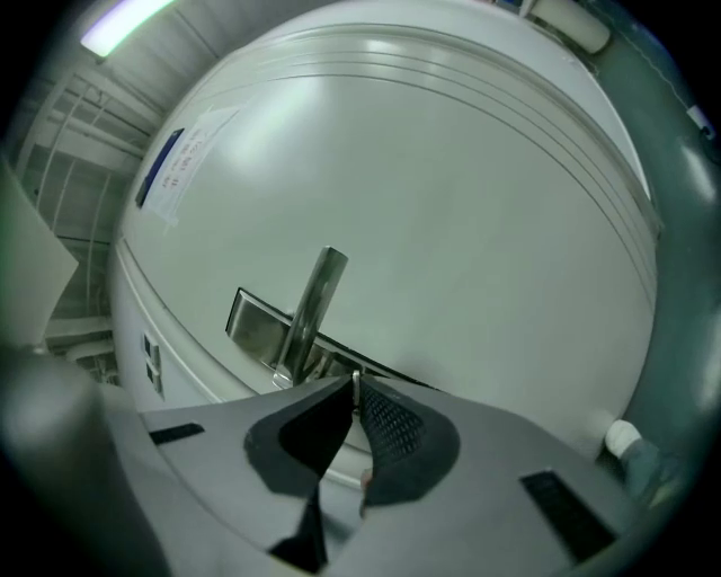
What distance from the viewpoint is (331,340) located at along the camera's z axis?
183 mm

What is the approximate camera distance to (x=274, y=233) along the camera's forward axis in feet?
0.640

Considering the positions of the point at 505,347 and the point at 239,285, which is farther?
the point at 239,285

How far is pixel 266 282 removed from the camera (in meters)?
0.195

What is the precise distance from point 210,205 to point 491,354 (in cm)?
46.2

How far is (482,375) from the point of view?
161 mm

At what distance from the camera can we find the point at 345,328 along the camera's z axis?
181 mm

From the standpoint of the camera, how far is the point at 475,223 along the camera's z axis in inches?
6.58

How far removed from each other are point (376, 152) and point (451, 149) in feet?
0.329

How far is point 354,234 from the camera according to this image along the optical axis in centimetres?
18.3

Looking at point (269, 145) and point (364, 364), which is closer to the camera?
point (364, 364)

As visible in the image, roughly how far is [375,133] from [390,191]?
0.328 feet

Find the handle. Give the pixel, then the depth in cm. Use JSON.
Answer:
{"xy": [311, 316], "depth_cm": 12.1}

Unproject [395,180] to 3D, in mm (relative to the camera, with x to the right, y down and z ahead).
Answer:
(42, -129, 179)

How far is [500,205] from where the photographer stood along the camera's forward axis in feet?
0.538

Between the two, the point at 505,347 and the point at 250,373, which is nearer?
the point at 505,347

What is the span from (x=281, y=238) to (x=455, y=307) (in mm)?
216

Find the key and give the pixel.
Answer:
(356,381)

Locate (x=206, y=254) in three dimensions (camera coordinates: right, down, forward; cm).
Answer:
(-24.2, -5.7, 21.1)
